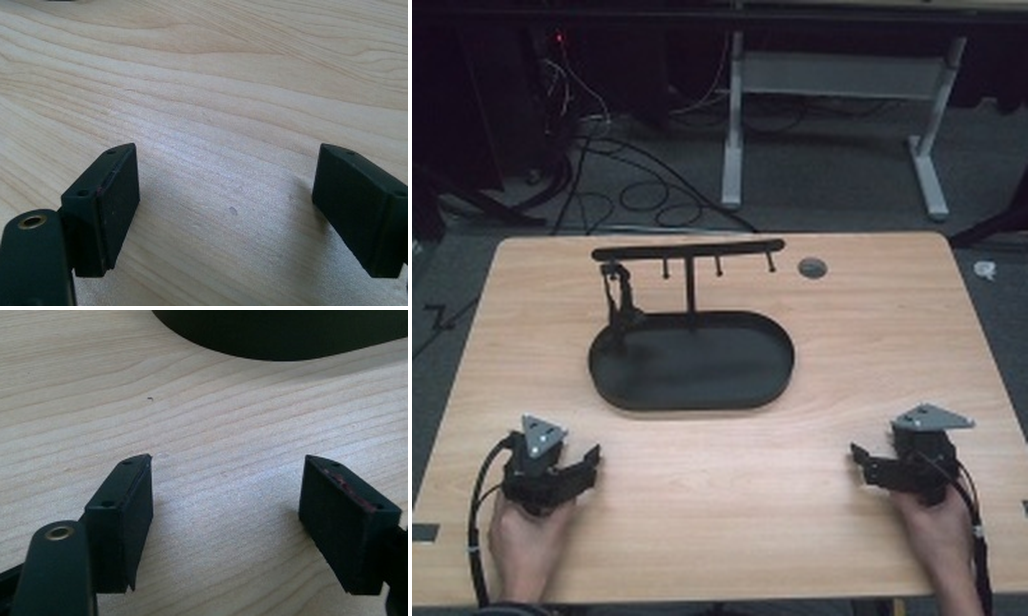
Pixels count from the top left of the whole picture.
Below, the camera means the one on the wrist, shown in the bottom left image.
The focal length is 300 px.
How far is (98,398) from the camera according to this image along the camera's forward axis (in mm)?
134

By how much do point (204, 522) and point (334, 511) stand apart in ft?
0.148

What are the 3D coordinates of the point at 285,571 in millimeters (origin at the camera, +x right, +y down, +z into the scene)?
(26, 35, 98)

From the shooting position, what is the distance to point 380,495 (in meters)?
0.069

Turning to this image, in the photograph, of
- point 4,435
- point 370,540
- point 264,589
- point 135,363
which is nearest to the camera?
point 370,540

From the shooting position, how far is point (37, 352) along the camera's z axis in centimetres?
14.9

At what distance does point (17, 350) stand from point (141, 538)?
12.8 cm

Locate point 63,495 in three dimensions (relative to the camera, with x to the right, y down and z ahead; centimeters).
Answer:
(-5.2, 1.2, 11.0)

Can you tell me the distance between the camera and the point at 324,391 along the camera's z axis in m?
0.138

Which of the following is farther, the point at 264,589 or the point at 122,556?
the point at 264,589

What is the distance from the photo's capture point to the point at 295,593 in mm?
94

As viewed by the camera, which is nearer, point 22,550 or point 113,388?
point 22,550

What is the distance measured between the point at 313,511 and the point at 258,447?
0.042 meters

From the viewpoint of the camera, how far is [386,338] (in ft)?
0.503

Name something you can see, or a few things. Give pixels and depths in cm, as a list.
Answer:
- black oval tray [321,327]: 13.2 cm

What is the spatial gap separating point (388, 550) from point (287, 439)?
2.57 inches

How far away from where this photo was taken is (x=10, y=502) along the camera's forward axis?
10.8cm

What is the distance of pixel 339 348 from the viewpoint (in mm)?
147
